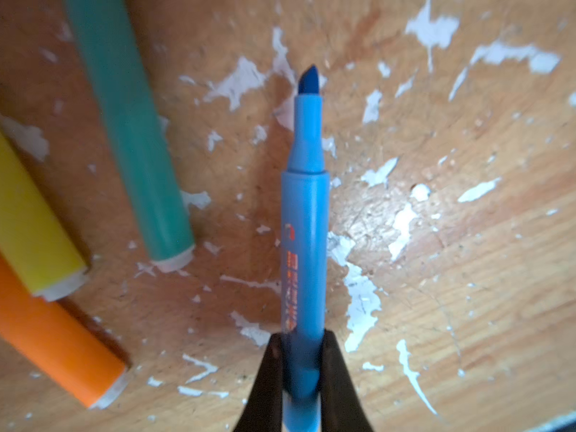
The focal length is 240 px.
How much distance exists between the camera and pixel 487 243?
0.327 feet

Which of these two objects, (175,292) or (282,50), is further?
(175,292)

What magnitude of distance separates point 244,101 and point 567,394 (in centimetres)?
21.0

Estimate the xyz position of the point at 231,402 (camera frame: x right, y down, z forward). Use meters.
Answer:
(-0.026, 0.083, 0.119)

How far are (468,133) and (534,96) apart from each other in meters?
0.026

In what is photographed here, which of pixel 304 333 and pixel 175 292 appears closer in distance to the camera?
pixel 304 333

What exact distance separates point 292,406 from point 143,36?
0.112 metres

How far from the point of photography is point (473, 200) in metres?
0.094

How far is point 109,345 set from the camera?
10.8 cm

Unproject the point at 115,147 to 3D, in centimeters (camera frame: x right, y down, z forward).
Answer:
(-5.3, -2.0, 7.7)

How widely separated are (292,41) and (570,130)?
0.359 feet

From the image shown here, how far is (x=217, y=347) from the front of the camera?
0.109m

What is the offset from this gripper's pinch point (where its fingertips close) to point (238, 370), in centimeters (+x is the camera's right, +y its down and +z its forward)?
(-2.6, 1.9, 1.7)

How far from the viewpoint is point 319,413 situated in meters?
0.064

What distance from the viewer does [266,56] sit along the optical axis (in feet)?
0.257

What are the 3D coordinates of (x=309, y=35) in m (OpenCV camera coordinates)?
(0.007, -0.055, 0.077)

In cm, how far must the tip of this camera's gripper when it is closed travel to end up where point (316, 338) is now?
2.5

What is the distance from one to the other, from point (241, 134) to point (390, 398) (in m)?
0.136

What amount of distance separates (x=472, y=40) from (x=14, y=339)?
0.187 metres

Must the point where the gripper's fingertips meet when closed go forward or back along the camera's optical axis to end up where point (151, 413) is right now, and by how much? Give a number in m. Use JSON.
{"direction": "forward", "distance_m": 0.022}

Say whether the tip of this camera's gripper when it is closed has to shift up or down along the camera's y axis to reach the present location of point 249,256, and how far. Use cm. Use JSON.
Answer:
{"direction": "up", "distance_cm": 3.3}

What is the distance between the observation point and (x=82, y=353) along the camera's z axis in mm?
99

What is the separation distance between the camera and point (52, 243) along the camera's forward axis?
0.086 metres

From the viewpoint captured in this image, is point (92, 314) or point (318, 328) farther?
point (92, 314)

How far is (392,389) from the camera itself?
120 mm
